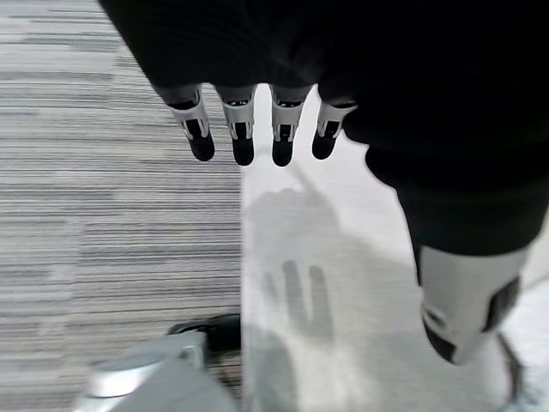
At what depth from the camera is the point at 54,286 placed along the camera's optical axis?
1.730 ft

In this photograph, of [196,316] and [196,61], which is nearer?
[196,61]

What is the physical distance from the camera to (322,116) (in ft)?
0.473

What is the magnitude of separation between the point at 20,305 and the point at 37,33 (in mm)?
766

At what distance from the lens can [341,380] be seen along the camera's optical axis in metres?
0.173

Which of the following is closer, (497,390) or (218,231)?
(497,390)

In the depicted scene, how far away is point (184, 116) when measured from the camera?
133mm

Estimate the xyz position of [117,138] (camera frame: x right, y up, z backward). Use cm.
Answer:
(-40.4, 20.5, -66.6)

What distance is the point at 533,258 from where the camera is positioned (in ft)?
0.596

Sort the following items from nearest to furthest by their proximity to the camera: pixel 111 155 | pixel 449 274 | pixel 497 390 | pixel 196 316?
pixel 449 274 < pixel 497 390 < pixel 196 316 < pixel 111 155

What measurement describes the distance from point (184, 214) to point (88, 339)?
0.978 ft

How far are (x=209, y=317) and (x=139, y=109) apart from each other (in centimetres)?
56.0

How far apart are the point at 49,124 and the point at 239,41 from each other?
2.753 ft

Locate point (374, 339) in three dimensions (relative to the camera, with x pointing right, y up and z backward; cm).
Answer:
(6.4, -8.0, -18.3)

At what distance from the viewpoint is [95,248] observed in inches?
22.16

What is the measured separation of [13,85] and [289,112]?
36.34 inches

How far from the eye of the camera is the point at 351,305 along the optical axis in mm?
195

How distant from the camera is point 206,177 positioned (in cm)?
65.7

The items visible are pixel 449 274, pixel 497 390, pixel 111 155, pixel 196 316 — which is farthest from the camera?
pixel 111 155

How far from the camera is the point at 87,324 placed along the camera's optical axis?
20.21 inches

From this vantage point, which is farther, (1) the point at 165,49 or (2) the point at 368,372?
(2) the point at 368,372

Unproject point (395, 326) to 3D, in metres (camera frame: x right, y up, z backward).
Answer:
(0.079, -0.072, -0.186)

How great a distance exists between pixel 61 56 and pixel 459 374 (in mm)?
1066
